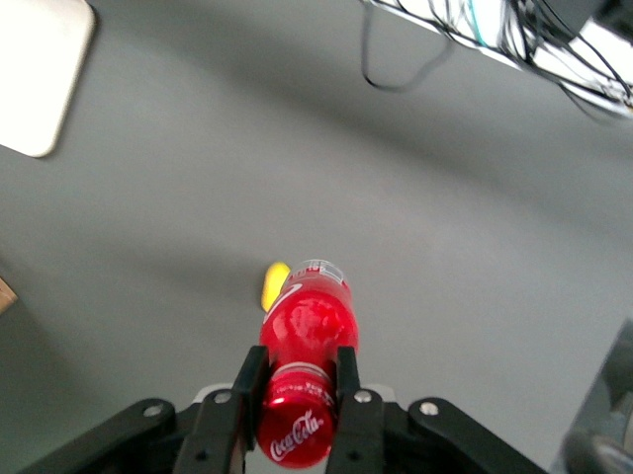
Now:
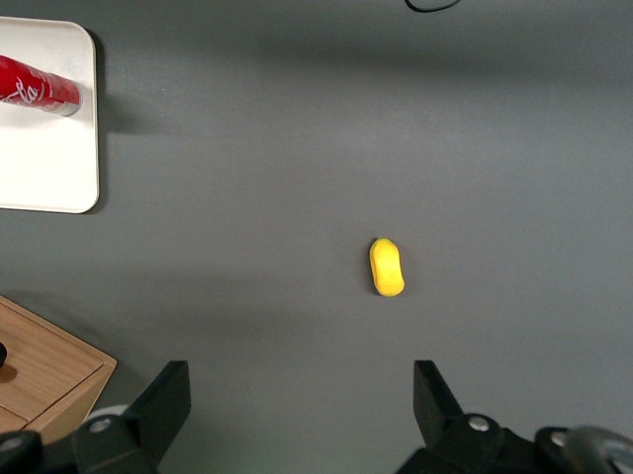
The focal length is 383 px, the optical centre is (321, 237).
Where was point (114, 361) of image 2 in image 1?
[14, 296]
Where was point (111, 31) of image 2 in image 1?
[111, 14]
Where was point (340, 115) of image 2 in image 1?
[281, 147]
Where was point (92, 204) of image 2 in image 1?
[45, 153]
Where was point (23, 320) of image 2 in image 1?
out of view
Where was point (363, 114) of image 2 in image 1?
[300, 153]
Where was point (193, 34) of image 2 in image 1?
[179, 40]
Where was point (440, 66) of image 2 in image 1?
[377, 135]
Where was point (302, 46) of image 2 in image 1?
[266, 80]
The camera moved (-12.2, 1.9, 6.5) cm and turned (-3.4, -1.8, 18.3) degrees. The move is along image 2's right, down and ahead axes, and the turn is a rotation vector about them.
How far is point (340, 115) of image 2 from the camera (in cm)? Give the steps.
In image 1: (281, 147)
Lens distortion: small
Without the rotation = (281, 147) rotated by (3.4, 1.8, -18.3) degrees = (262, 139)
Parallax in x = 262 - 340 = -78 px
Pixels from centre = 262 - 321 = -59 px
Depth = (focal length * move right - pixels from centre * move ahead) / parallax = (383 * (-12.2) - (-59) * 6.5) / (-78) = (-4672.6 - (-383.5)) / (-78) = -4289.1 / (-78) = 55.0 cm
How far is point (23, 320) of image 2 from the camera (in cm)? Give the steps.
In image 1: out of view, so can't triangulate
Estimated depth ~ 56.6 cm
